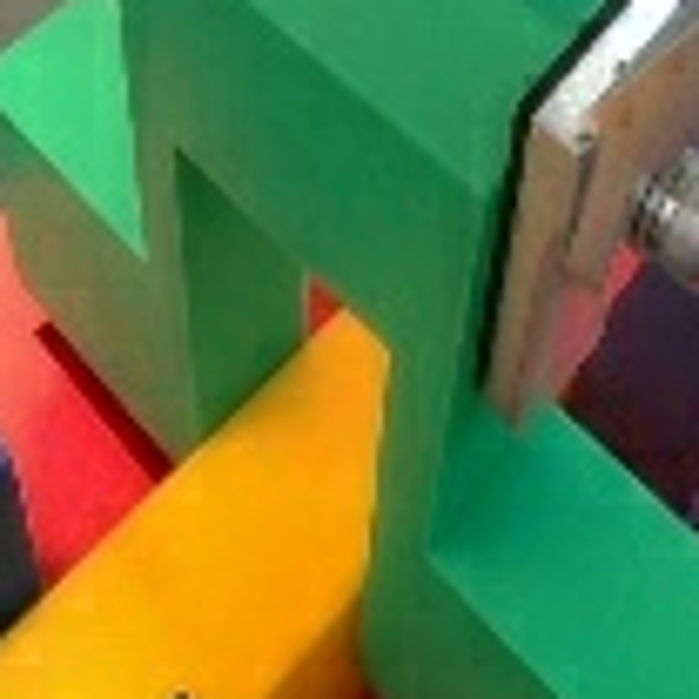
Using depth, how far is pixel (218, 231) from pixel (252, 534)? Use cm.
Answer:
4.2 cm.
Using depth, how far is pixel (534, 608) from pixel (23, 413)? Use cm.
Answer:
12.9 cm.
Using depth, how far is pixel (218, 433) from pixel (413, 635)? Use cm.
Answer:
5.1 cm.
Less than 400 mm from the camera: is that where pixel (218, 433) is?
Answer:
Yes.
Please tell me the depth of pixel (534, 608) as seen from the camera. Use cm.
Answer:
14.6 cm.
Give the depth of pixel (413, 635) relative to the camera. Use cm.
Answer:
16.4 cm.
